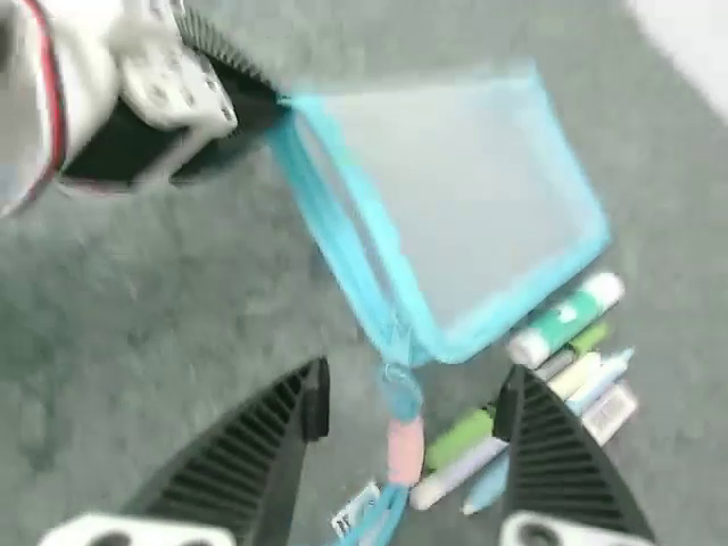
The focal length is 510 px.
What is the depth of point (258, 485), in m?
0.087
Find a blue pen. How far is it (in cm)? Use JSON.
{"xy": [491, 484], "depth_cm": 26.8}
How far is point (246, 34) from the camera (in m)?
0.302
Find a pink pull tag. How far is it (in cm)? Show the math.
Pixel: (405, 437)
Edge pixels: (388, 451), (423, 451)
Size in pixels = 423 - 388 = 35 px
Actual size ~ 1.8 cm
Depth = focal length * actual size / size in pixels = 510 * 1.8 / 35 = 26.2 cm
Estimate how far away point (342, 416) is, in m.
0.258
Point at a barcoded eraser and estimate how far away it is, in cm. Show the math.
Pixel: (612, 410)
Edge pixels: (598, 400), (622, 424)
Size in pixels = sqrt((622 - 598)**2 + (424 - 400)**2) = 34 px
Actual size ~ 2.0 cm
Depth = focal length * actual size / size in pixels = 510 * 2.0 / 34 = 30.0 cm
